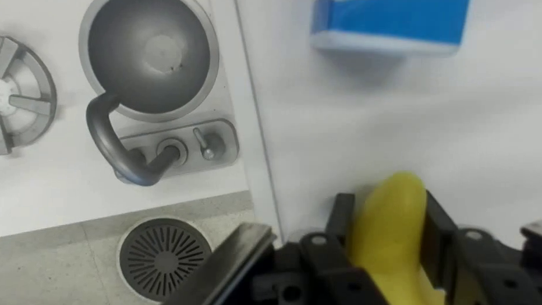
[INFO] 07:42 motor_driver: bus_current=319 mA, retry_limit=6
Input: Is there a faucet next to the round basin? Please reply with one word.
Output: Yes
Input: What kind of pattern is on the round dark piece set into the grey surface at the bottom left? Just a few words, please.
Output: Slots radiating from the centre
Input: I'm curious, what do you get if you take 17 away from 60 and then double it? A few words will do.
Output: You get 86
Input: I wonder if the spot at pixel (535,19) is further away from the camera than the spot at pixel (71,283). (Y/N)
Output: N.
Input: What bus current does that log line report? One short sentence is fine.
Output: The log line reports a bus current of 319 mA.
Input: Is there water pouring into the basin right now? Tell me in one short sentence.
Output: No, no water is pouring into the basin.
